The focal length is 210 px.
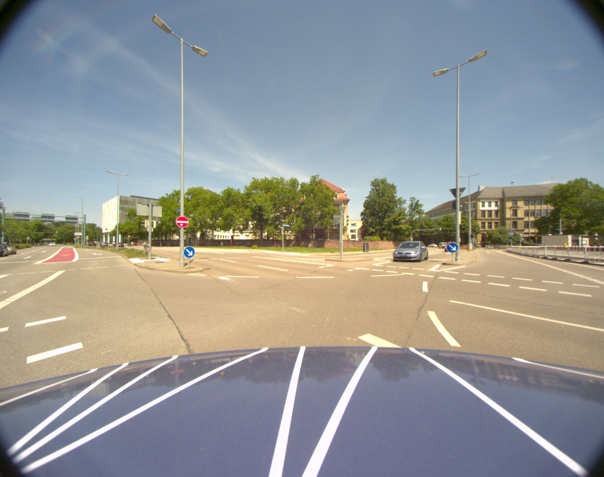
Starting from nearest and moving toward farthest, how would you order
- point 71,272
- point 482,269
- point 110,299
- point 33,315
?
1. point 33,315
2. point 110,299
3. point 482,269
4. point 71,272

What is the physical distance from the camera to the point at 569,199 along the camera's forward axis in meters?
61.0

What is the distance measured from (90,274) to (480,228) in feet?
337

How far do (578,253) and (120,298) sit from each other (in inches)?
1047

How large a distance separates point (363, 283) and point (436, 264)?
26.0 feet

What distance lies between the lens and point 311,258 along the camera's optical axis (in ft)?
61.3

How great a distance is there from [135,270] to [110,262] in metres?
7.71

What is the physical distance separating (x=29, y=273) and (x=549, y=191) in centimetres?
10944

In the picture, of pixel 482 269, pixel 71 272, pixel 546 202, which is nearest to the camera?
pixel 482 269

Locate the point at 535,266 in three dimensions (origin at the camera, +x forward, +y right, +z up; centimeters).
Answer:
(1251, 1368, -149)

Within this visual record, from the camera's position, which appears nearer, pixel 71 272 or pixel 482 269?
pixel 482 269

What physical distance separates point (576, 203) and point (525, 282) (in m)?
88.1

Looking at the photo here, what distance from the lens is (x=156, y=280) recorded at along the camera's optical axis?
915 centimetres

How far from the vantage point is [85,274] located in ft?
36.4

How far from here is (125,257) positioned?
65.2 feet

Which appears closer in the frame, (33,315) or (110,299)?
(33,315)

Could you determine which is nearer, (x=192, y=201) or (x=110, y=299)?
(x=110, y=299)

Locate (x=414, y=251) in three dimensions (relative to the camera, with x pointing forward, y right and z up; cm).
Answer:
(1461, 765, -76)

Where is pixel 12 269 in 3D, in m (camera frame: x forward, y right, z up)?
(13.55, -18.58, -1.82)

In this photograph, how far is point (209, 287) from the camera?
7471mm

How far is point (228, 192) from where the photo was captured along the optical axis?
56.2 meters

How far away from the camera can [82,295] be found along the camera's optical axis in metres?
6.80

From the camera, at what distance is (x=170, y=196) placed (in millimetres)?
69632
